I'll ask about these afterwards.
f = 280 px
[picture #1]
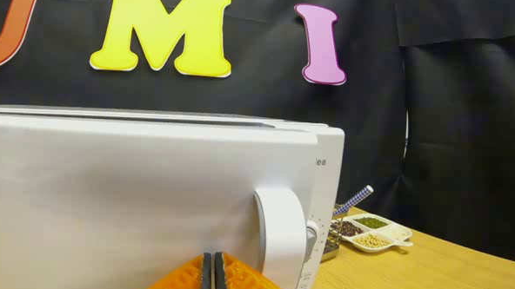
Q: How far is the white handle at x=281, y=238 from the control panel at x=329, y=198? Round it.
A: 11cm
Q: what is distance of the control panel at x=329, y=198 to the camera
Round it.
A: 23cm
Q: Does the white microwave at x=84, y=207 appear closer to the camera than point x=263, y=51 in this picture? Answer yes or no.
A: Yes
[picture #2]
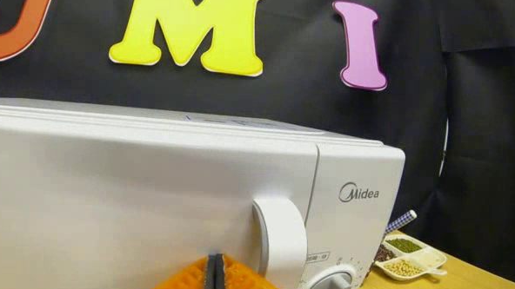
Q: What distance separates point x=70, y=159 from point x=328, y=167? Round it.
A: 13cm
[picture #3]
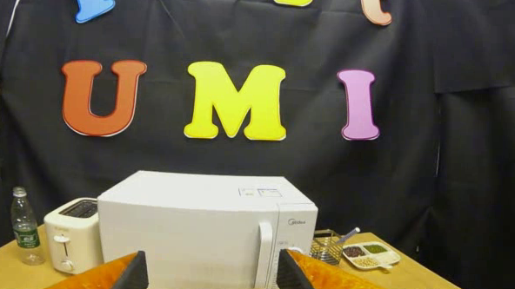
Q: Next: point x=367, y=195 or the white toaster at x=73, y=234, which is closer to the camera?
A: The white toaster at x=73, y=234
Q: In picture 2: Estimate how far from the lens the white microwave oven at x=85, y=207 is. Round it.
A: 11cm
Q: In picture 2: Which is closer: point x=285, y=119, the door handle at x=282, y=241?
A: The door handle at x=282, y=241
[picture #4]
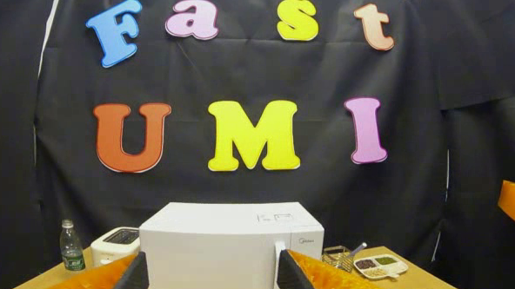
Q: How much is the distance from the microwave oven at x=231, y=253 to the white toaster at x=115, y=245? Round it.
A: 29cm
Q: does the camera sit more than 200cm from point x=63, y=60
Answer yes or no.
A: No
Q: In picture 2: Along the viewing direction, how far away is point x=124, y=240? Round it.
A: 12cm
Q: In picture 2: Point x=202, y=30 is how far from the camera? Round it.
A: 54cm
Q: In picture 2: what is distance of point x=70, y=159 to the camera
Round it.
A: 10cm
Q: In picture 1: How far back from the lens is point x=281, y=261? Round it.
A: 13cm
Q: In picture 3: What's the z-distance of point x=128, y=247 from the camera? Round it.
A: 43cm
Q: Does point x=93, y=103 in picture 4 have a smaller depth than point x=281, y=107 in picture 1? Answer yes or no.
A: No
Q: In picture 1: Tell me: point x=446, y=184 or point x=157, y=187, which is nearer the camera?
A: Point x=157, y=187
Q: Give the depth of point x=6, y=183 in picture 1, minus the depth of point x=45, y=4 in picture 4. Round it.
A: -68cm
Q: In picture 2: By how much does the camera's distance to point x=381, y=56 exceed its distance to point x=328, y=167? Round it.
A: 54cm
